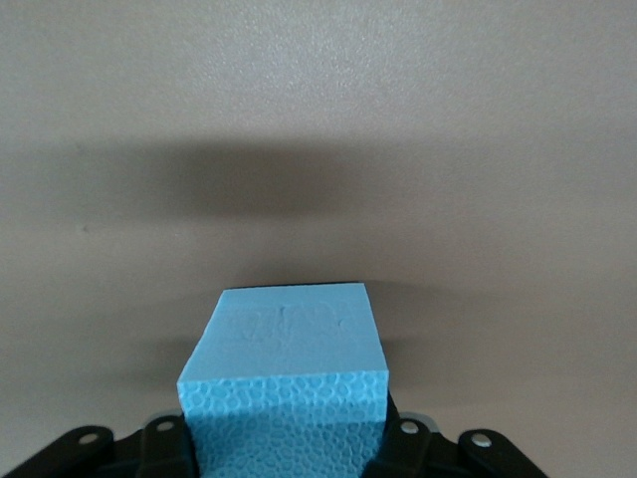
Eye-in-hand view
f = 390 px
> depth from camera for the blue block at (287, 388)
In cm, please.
Maybe 11.3cm.
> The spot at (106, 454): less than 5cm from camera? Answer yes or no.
No
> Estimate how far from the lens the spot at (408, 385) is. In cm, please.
Depth: 18.1cm.
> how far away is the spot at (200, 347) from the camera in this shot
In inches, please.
Around 4.9in.
